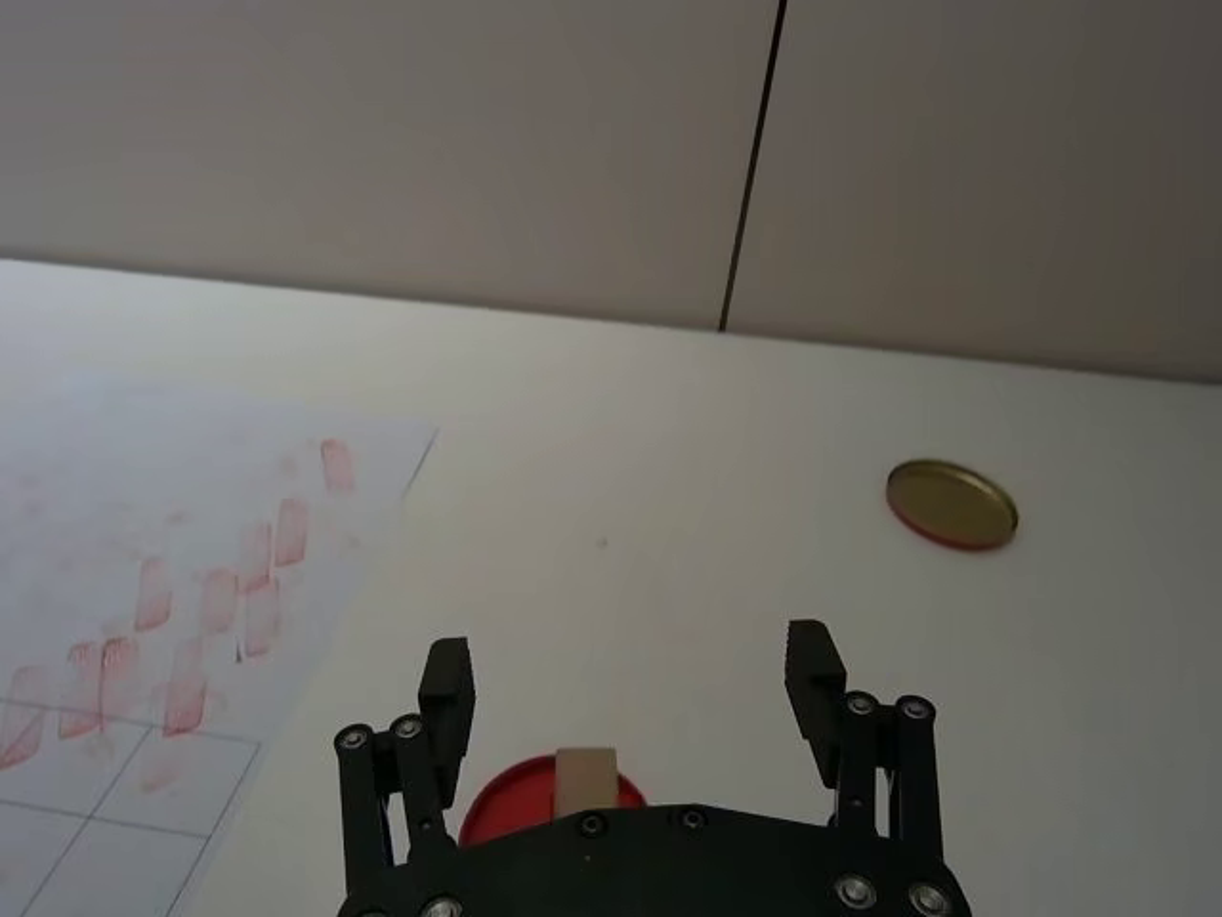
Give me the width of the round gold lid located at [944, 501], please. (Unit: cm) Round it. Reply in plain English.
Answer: I'd say 6 cm.
